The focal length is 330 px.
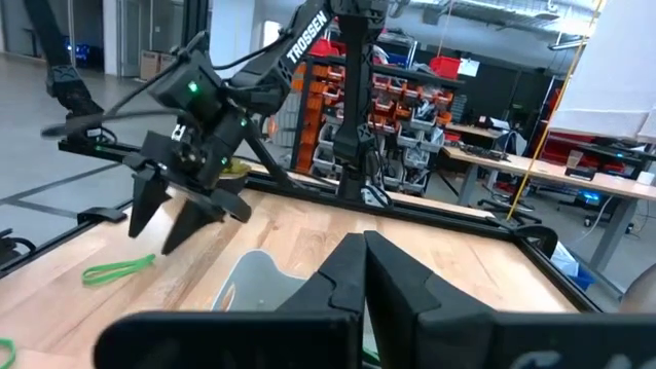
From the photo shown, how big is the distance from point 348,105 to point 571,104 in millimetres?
409

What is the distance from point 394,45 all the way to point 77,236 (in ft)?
11.308

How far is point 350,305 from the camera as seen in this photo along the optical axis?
6.0 cm

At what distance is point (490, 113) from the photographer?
360.0 cm

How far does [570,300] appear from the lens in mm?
517

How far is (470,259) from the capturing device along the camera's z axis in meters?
0.592

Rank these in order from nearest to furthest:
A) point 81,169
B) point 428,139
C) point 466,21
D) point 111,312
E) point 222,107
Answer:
point 111,312 → point 222,107 → point 428,139 → point 81,169 → point 466,21

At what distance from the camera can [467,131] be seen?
321.7 centimetres

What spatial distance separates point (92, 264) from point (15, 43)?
6.501 m

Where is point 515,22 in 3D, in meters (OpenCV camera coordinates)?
(2.378, -2.059, 4.171)

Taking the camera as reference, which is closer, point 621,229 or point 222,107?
point 222,107

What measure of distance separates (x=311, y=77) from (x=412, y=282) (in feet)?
8.133

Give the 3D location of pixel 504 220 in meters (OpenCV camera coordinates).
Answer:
(0.411, 0.084, 0.768)

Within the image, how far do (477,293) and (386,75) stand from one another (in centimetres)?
192.5

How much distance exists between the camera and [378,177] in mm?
736

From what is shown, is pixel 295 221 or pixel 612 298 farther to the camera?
pixel 612 298

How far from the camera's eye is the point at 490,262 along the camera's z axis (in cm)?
59.4

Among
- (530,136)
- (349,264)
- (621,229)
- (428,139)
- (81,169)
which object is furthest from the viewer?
(530,136)

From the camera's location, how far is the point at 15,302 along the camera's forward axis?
0.324 metres

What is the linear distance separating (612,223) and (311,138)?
7.756 feet

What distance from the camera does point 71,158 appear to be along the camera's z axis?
2.865 m

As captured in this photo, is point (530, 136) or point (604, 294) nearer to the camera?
point (604, 294)

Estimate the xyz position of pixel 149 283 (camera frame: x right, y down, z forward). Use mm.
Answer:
(-205, 114, 382)
